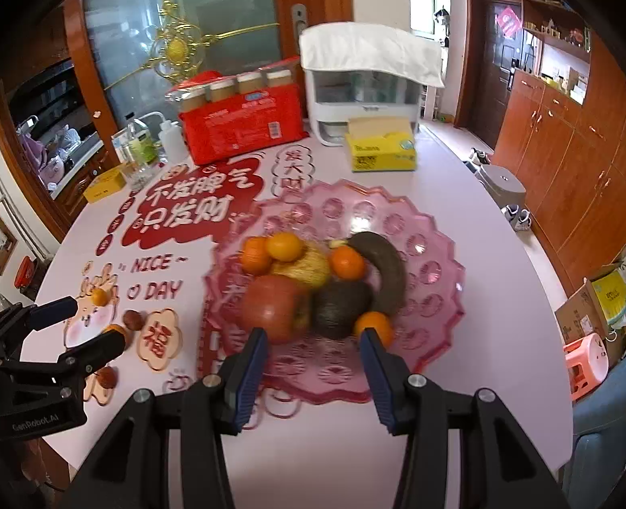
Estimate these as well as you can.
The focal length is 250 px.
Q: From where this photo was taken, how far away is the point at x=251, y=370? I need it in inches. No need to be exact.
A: Roughly 3 in
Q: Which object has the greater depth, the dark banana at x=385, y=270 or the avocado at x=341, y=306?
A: The dark banana
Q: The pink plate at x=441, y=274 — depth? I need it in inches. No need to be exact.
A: Roughly 9 in
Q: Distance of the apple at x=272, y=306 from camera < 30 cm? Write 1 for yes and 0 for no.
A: 1
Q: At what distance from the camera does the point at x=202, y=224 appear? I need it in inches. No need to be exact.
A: Roughly 16 in
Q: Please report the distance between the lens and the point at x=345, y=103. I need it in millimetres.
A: Roughly 436 mm
